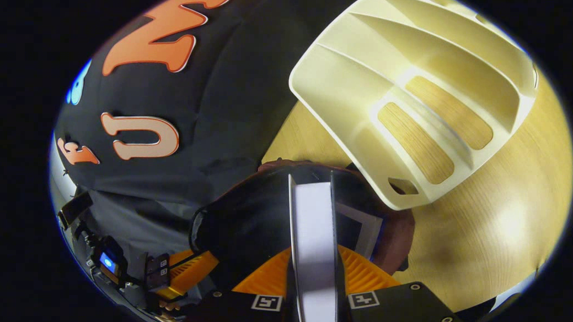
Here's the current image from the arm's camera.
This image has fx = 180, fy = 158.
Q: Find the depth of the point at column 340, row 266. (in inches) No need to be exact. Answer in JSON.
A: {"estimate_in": 4}
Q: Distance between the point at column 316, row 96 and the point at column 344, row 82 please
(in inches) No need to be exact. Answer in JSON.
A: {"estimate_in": 2}
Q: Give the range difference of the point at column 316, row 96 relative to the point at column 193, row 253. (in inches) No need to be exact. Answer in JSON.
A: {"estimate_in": 3}
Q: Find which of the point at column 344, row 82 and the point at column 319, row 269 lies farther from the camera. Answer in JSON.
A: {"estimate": "point at column 344, row 82"}
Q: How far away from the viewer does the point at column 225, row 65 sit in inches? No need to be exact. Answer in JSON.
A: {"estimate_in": 15}
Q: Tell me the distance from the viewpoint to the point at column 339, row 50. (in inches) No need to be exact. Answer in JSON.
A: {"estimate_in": 8}
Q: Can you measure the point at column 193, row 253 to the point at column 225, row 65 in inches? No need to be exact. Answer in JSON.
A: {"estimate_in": 18}
